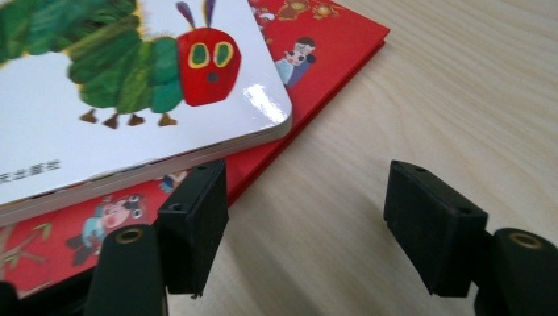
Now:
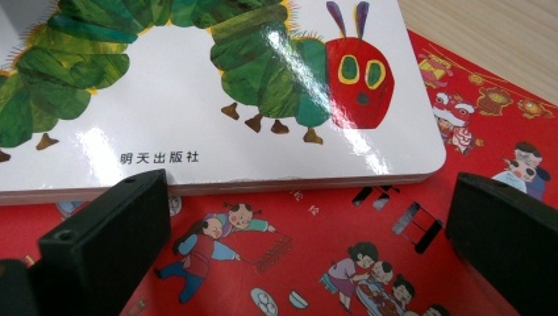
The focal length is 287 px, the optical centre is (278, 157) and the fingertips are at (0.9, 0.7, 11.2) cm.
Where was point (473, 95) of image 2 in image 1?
[277, 5]
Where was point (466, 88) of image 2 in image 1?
[274, 1]
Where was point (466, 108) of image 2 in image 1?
[268, 17]
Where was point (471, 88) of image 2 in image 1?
[278, 1]
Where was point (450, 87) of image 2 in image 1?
[261, 2]
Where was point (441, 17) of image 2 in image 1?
out of view
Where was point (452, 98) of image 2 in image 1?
[259, 9]
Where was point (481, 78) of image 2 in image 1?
out of view
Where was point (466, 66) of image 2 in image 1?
out of view
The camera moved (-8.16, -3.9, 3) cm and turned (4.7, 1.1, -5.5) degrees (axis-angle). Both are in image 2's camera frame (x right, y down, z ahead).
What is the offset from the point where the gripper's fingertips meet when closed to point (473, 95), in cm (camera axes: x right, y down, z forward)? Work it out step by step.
Same point in image 1: (277, 5)
Lens distortion: small
Corrected for the turn = (277, 5) rotated by (-4.7, -1.1, 5.5) degrees = (285, 34)
Shift in x = 285 - 473 = -188 px
Pixels from centre = 285 - 278 = 7 px
Depth = (focal length * move right - pixels from centre * move ahead) / shift = (287 * (-8.16) - 7 * 3) / (-188) = (-2341.92 - 21) / (-188) = -2362.92 / (-188) = 12.6 cm
Right of the camera = (x - centre x) * depth / focal length = (473 - 278) * 12.6 / 287 = 8.6 cm
Down from the camera = (y - centre y) * depth / focal length = (95 - 157) * 12.6 / 287 = -2.7 cm
Offset = (right, down, depth) - fingertips = (8.6, -2.7, 12.6) - (0.9, 0.7, 11.2) = (7.7, -3.4, 1.4) cm
Between the fingers? no
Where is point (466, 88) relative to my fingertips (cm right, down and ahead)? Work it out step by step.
Same point in image 1: (274, 1)
Lens distortion: small
Corrected for the turn = (274, 1) rotated by (-4.7, -1.1, 5.5) degrees = (282, 30)
Shift in x = 282 - 466 = -184 px
Pixels from centre = 282 - 278 = 4 px
Depth = (focal length * move right - pixels from centre * move ahead) / shift = (287 * (-8.16) - 4 * 3) / (-184) = (-2341.92 - 12) / (-184) = -2353.92 / (-184) = 12.8 cm
Right of the camera = (x - centre x) * depth / focal length = (466 - 278) * 12.8 / 287 = 8.4 cm
Down from the camera = (y - centre y) * depth / focal length = (88 - 157) * 12.8 / 287 = -3.1 cm
Offset = (right, down, depth) - fingertips = (8.4, -3.1, 12.8) - (0.9, 0.7, 11.2) = (7.5, -3.8, 1.6) cm
Between the fingers? no
